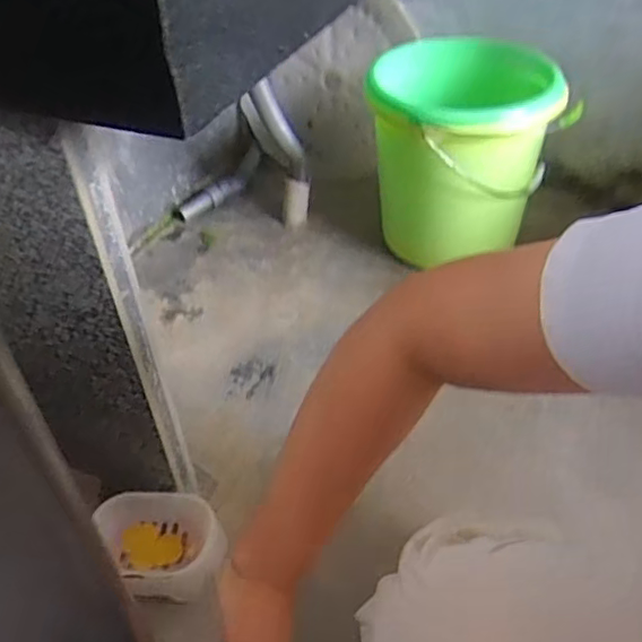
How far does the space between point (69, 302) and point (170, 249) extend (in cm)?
66.0

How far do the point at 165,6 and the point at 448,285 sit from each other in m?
0.24

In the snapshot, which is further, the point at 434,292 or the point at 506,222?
the point at 506,222

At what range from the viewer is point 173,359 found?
3.507 ft

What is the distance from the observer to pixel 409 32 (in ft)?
4.32

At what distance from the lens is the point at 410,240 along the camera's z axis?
118.8 cm

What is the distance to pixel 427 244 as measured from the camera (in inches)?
47.39

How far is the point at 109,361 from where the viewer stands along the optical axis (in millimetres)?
691

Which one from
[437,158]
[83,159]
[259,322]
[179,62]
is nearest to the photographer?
[179,62]

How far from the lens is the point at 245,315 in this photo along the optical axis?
1148mm

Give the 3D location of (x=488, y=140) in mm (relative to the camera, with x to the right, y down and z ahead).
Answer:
(250, -269, 977)

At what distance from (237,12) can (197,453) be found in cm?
63.5

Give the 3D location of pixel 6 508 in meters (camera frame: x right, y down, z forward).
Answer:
(-0.187, 0.111, 0.389)

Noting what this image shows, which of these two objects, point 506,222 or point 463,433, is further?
point 506,222

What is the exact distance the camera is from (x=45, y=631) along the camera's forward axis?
39.0 cm

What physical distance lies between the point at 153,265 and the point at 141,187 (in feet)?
0.51

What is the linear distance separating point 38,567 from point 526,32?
124.7cm

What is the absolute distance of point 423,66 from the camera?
1118 mm

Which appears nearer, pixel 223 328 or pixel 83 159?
pixel 83 159

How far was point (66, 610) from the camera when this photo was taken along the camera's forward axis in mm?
396

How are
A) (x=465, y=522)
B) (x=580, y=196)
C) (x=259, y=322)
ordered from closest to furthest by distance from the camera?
(x=465, y=522)
(x=259, y=322)
(x=580, y=196)

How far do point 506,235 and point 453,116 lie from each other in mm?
327

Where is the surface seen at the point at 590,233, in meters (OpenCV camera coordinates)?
(0.137, -0.045, 0.333)
